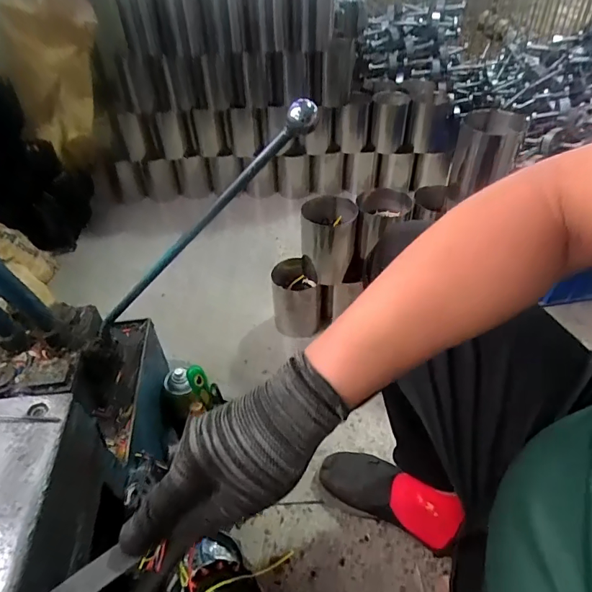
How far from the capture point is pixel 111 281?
136.4cm

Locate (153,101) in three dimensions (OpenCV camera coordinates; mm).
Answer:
(-457, -621, 1400)

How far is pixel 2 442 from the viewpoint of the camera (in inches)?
16.61

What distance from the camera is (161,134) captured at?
146.9 cm

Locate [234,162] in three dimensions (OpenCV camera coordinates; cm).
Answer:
(-21.4, -46.4, 151.9)

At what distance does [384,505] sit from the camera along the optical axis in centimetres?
74.5

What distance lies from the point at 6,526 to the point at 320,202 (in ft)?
2.436

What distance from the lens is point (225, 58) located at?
1266 mm

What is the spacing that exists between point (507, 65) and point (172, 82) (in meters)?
1.250

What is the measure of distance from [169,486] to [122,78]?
4.623ft

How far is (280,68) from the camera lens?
1270 mm

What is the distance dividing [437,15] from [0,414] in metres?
1.710

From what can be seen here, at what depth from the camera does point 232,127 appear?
4.664 ft

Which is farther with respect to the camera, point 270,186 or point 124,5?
point 270,186

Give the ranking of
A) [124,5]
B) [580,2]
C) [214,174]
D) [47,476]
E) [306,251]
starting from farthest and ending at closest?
[580,2]
[214,174]
[124,5]
[306,251]
[47,476]

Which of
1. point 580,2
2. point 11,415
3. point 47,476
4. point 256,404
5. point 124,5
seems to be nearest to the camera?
point 256,404

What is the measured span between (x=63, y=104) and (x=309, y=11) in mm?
1178

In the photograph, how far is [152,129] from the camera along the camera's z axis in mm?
1450

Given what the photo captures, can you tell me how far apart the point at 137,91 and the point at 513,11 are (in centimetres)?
189.6

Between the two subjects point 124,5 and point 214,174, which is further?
point 214,174

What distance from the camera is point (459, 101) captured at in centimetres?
162.9

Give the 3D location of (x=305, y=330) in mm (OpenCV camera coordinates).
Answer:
(23, 82, 1043)

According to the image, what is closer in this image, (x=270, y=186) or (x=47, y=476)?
(x=47, y=476)
